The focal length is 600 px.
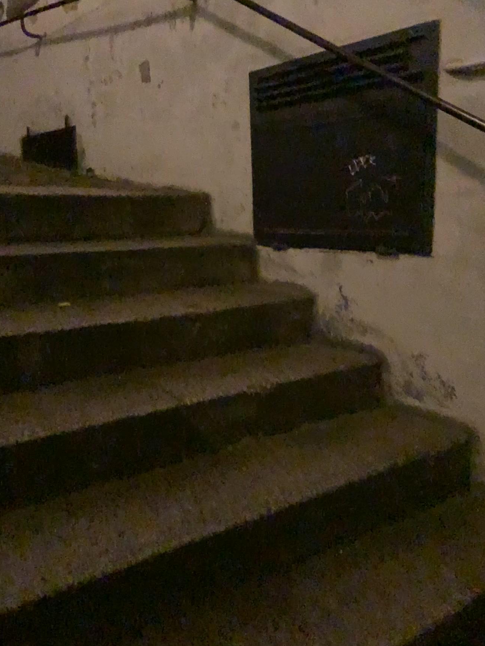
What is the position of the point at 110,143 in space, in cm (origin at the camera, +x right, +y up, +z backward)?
(-67, 91, -303)

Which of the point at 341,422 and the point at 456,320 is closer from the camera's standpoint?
the point at 456,320

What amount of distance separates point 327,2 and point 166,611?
5.72ft

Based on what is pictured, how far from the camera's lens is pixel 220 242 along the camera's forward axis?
222 cm

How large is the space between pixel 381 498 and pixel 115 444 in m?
0.69

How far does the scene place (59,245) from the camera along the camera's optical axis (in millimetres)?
1972

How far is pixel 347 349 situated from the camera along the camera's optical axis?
6.49ft

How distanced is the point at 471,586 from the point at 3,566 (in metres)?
0.98

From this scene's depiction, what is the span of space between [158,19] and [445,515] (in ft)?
7.38

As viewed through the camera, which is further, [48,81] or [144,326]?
[48,81]

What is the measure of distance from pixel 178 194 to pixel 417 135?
1.03m

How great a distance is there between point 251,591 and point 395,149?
1.24 metres

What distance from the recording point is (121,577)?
44.1 inches

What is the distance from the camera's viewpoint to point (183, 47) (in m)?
2.45

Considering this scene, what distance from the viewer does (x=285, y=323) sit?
6.80 ft

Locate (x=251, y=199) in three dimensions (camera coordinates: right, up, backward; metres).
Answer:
(0.03, 0.46, -2.24)

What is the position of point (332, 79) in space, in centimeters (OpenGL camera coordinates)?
(28, 76, -186)

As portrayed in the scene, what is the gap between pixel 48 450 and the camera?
1341 millimetres

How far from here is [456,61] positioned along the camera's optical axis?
1.55m

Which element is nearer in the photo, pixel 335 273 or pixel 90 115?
pixel 335 273

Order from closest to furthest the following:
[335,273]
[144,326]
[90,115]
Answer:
[144,326]
[335,273]
[90,115]

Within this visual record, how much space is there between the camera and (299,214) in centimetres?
205

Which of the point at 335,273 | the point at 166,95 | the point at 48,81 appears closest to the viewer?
the point at 335,273
